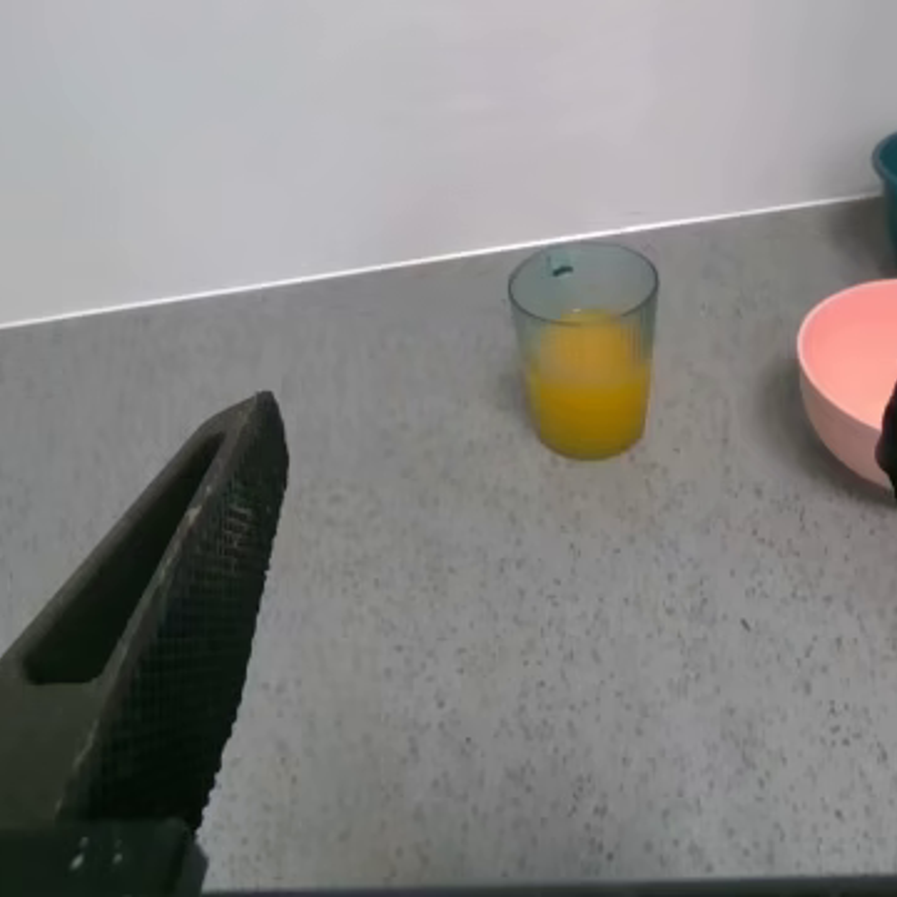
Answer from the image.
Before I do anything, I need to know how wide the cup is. 7 cm
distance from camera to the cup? 44 cm
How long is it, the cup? 13 cm
